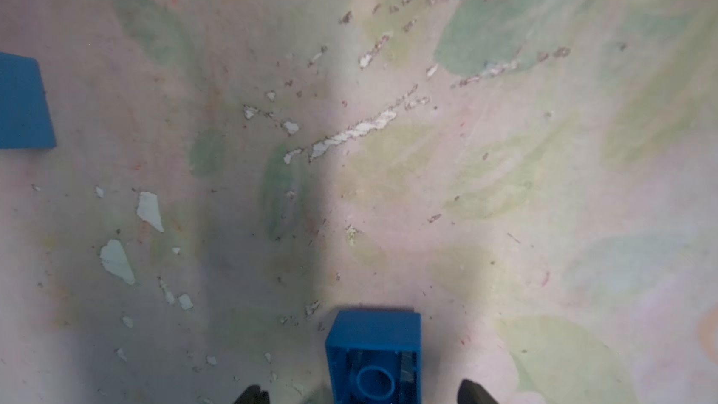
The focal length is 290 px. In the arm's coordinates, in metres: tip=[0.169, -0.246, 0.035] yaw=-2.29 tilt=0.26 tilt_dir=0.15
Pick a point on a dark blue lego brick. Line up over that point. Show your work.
Dark blue lego brick: at (374, 377)
Going straight down, the gripper lands at: (363, 382)
Error right in the image ≈ 0.003 m
Error up in the image ≈ -0.001 m
Image right, in the arm's axes = (cos(yaw), sin(yaw)) = (cos(-2.29), sin(-2.29)) = (-0.659, -0.752)
Image up, in the arm's axes = (-sin(yaw), cos(yaw)) = (0.752, -0.659)
Move = error right × image right + error up × image up = 0.003 × (-0.659, -0.752) + (-0.001) × (0.752, -0.659) = (-0.003, -0.002) m
Target = tip + move = (0.169, -0.246) + (-0.003, -0.002) = (0.166, -0.248) m
Distance to move = √((-0.003)² + (-0.002)²) = 0.004 m
Lined up before the move (within 0.02 m)? 0.004 < 0.02, so yes
